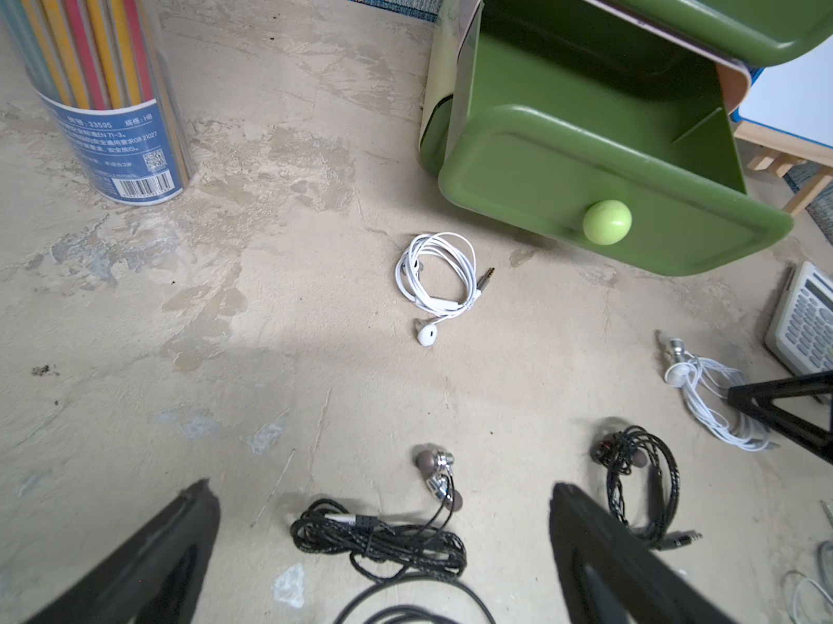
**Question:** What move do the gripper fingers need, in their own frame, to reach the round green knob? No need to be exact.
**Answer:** Right: 121 millimeters, then up: 41 millimeters, then forward: 129 millimeters

